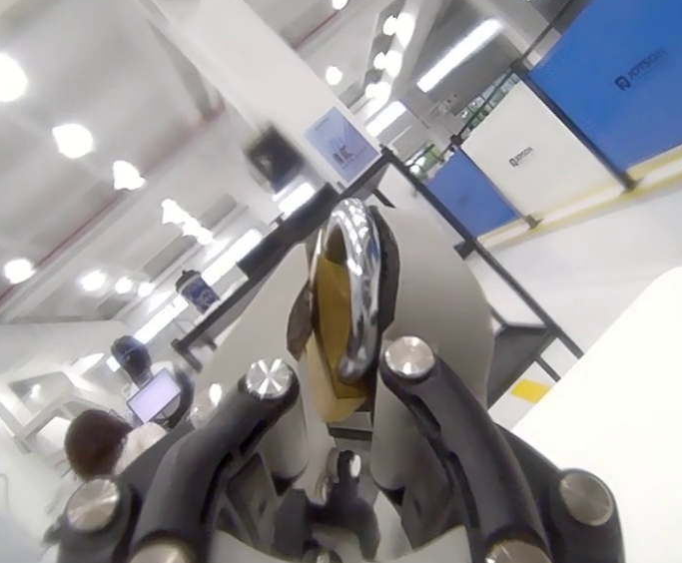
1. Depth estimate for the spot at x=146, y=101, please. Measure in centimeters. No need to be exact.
407 centimeters
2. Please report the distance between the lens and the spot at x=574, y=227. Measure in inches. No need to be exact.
134 inches
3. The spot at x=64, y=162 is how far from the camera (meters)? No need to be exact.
3.99 meters
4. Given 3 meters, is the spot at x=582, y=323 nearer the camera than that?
yes
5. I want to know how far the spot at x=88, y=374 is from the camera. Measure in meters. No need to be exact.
6.13 meters
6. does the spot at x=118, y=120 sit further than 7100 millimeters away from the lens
no
